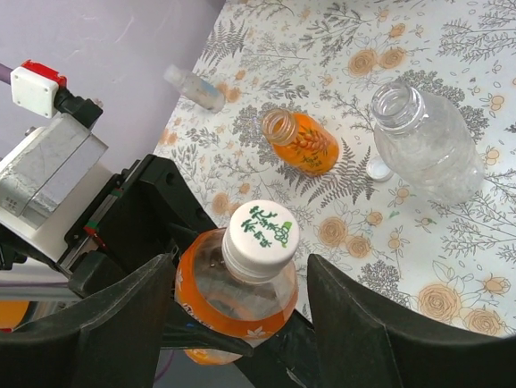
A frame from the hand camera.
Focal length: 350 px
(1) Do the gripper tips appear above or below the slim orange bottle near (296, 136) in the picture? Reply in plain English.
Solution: In the picture, the gripper tips are below the slim orange bottle near (296, 136).
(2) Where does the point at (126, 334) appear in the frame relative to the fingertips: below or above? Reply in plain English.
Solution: In the frame, the point at (126, 334) is below the fingertips.
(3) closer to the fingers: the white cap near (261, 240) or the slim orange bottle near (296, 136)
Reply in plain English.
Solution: closer: the white cap
